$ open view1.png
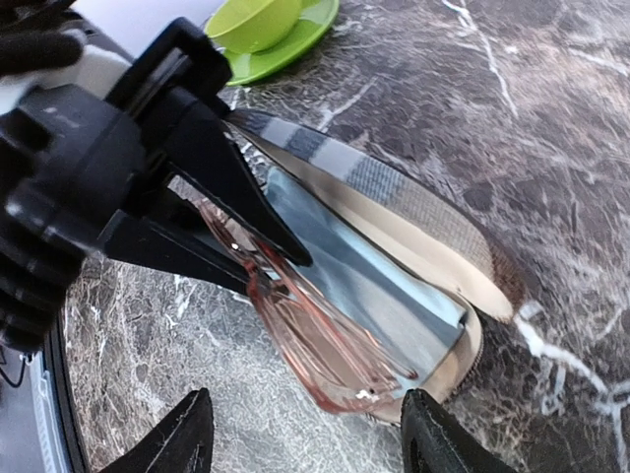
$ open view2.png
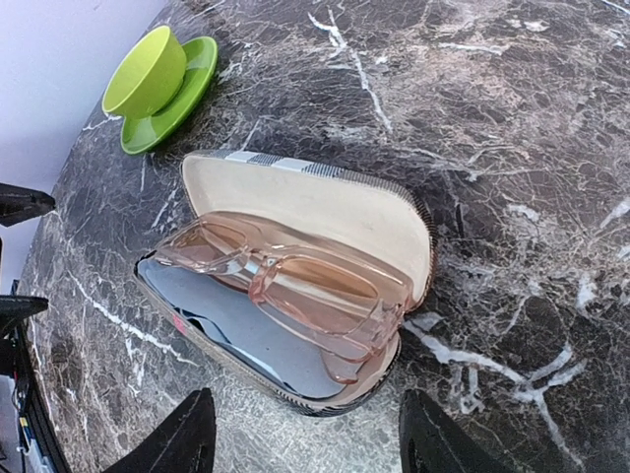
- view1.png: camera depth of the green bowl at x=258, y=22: 26.6 cm
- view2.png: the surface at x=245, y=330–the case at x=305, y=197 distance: 6.4 cm
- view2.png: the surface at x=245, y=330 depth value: 13.5 cm
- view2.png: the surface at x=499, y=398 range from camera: 11.5 cm
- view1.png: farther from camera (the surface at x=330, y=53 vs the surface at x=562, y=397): the surface at x=330, y=53
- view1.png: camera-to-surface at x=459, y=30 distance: 20.0 cm
